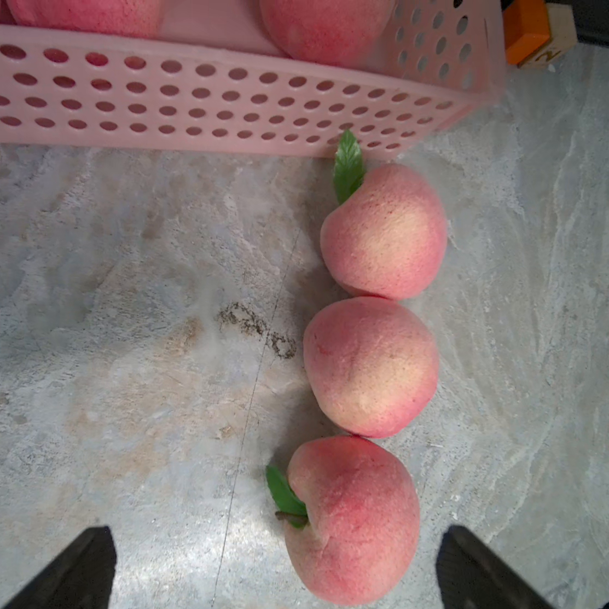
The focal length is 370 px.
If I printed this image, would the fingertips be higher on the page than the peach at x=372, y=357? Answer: no
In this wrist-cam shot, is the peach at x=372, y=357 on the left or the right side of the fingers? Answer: right
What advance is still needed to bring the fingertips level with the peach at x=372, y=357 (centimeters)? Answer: 10 centimeters
